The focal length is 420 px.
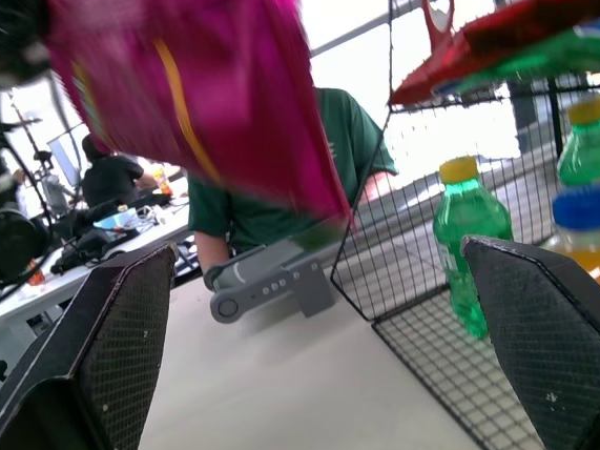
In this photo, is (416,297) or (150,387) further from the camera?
(416,297)

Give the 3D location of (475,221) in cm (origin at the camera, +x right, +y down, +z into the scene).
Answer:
(14.6, -0.3, 35.1)

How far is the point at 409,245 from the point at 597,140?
0.274m

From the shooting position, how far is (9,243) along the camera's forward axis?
1.062 ft

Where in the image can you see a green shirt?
(346, 167)

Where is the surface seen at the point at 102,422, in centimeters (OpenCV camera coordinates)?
(-3.0, 3.0, 6.0)

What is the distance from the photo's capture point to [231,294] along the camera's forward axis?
18.92 inches

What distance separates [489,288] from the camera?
9.4 cm

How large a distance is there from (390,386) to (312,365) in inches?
3.67

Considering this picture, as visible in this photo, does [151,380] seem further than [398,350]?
No

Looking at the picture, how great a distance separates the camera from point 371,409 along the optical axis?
0.349m

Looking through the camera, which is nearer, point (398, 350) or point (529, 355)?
point (529, 355)

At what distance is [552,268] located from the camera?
2.92 inches

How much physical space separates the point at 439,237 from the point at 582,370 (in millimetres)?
315

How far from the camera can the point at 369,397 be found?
36.1cm

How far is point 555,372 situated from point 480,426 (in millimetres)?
274

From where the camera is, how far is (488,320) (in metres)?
0.096

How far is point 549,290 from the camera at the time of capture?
72mm
